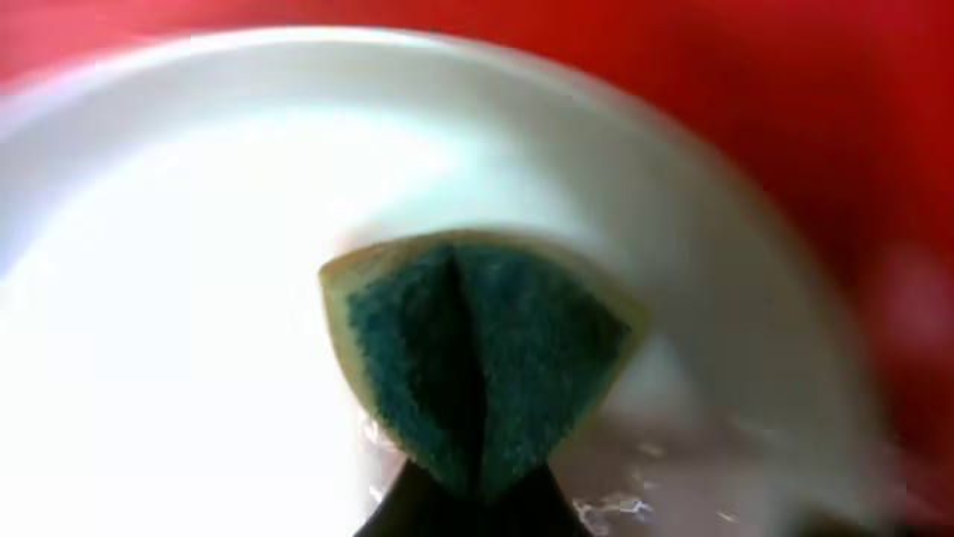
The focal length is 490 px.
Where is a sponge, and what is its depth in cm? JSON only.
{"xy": [488, 330], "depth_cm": 7.5}
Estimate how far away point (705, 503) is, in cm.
10.1
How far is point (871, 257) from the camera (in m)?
0.10
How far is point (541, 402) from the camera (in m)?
0.07
